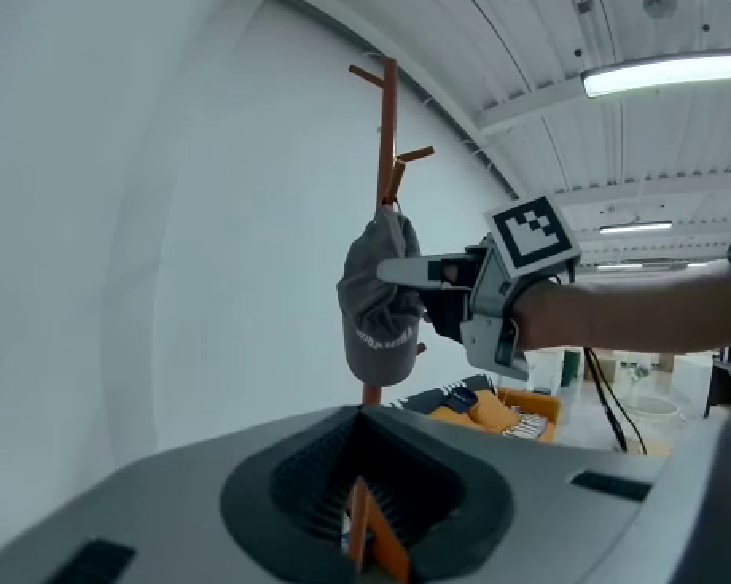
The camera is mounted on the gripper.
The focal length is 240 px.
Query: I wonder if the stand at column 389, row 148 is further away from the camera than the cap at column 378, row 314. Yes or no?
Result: yes
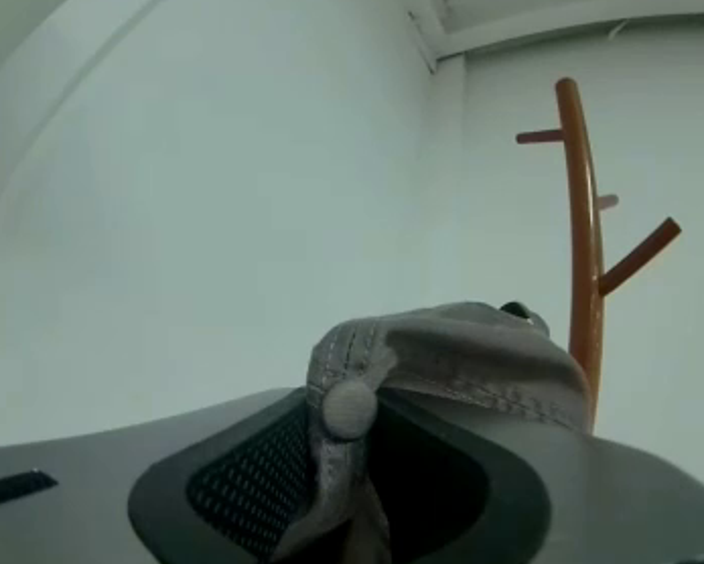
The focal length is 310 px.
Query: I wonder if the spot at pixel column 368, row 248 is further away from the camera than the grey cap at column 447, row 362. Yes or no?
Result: yes
